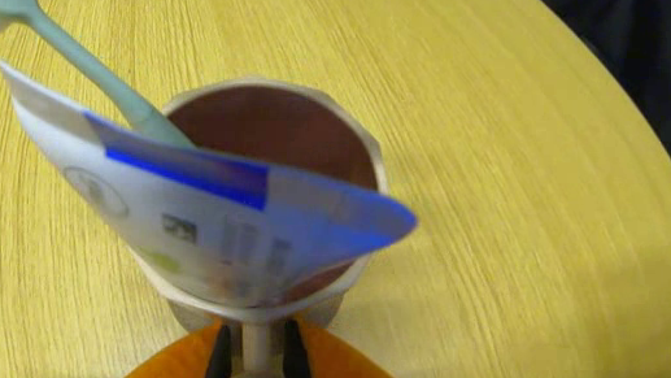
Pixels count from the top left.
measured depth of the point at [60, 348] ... 163 mm
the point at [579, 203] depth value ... 281 mm
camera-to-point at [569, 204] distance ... 275 mm
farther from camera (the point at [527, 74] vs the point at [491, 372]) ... the point at [527, 74]
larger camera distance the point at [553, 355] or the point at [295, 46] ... the point at [295, 46]
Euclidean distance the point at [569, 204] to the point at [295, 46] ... 242 mm
